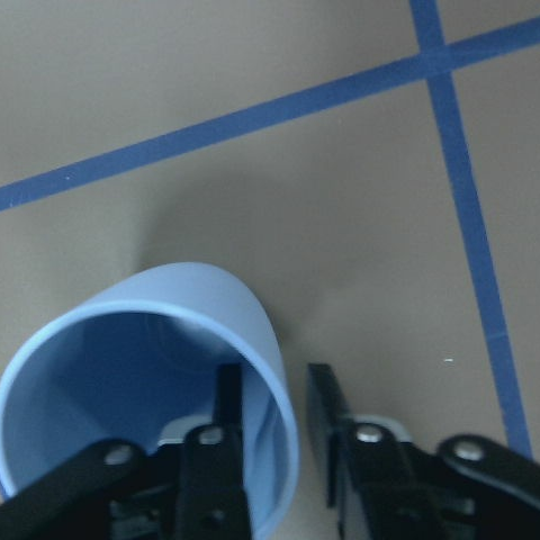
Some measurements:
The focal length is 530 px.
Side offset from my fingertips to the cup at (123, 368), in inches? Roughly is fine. Left by 2 inches
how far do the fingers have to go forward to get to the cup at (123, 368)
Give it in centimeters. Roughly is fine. 5 centimeters
